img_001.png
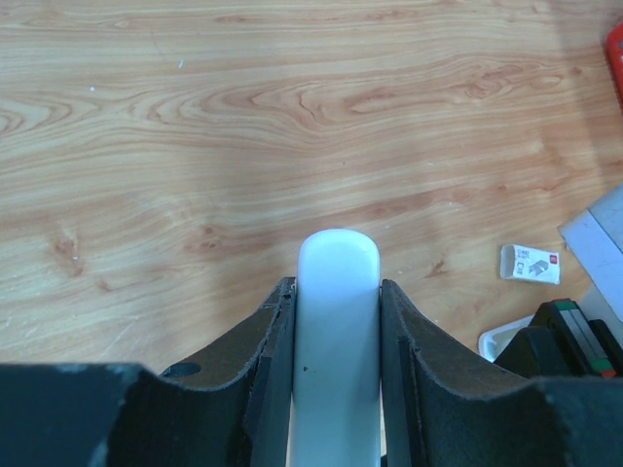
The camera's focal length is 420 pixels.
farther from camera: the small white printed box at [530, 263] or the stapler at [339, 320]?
The small white printed box.
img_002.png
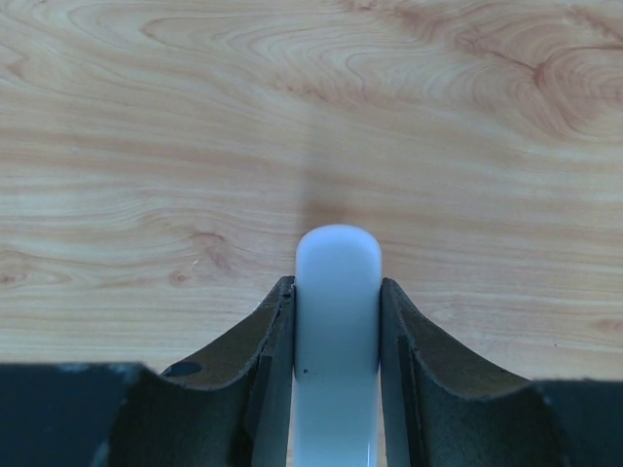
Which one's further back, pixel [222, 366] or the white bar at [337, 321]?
The white bar at [337, 321].
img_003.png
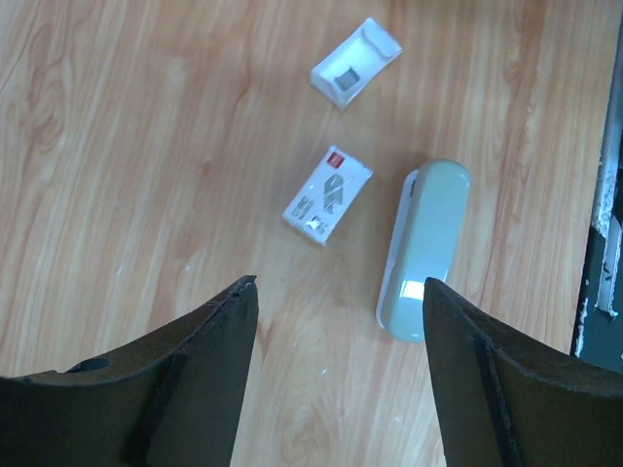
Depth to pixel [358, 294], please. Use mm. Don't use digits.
Two hundred sixty-eight millimetres.
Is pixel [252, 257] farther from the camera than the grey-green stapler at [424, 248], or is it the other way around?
Pixel [252, 257].
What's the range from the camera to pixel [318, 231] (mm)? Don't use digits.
Two hundred fifty-two millimetres.
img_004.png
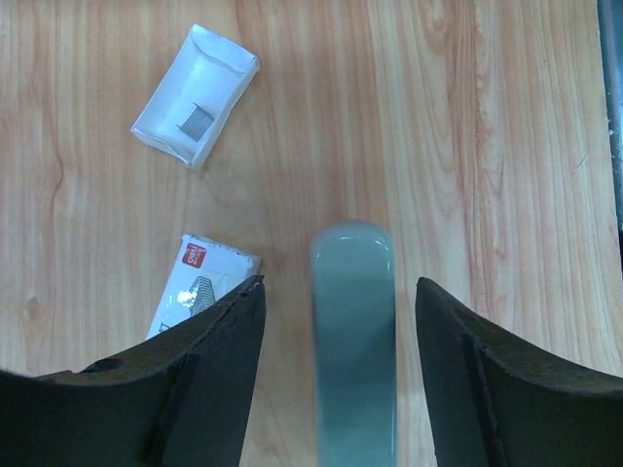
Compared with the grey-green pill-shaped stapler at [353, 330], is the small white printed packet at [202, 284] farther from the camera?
Yes.
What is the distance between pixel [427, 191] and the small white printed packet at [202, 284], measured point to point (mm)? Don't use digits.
One hundred three millimetres.
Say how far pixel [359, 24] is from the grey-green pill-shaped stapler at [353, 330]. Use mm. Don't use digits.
One hundred thirty-nine millimetres.
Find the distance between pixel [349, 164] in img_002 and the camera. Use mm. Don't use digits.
One hundred eighty millimetres.
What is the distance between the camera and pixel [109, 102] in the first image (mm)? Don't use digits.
Three hundred ten millimetres.
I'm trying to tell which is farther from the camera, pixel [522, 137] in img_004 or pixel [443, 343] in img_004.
Pixel [522, 137] in img_004.
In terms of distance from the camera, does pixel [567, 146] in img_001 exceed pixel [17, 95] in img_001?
Yes.
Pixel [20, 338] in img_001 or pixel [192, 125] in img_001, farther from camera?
Pixel [192, 125] in img_001.
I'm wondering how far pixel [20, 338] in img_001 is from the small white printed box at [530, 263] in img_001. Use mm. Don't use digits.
Three hundred ninety-seven millimetres.
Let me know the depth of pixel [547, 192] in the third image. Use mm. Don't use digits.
Two hundred seventy-seven millimetres.
